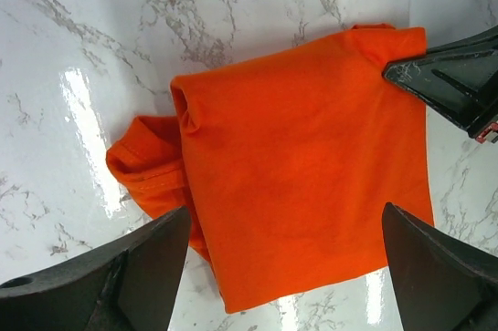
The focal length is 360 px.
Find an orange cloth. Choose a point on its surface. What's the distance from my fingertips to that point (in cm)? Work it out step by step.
Where the fingertips would meet: pixel (284, 212), depth: about 14.9 cm
Orange cloth: pixel (288, 147), depth: about 25.9 cm
Ahead = object depth - fingertip depth = 25.9 - 14.9 = 11.0 cm
Right of the fingertips: about 0.2 cm
Down from the fingertips: about -3.3 cm
Total distance = sqrt(ahead^2 + right^2 + down^2) = sqrt(11.0^2 + 0.2^2 + (-3.3)^2) = 11.5 cm
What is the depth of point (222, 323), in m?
0.34
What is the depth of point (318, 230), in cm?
29.0
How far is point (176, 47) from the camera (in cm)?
23.6
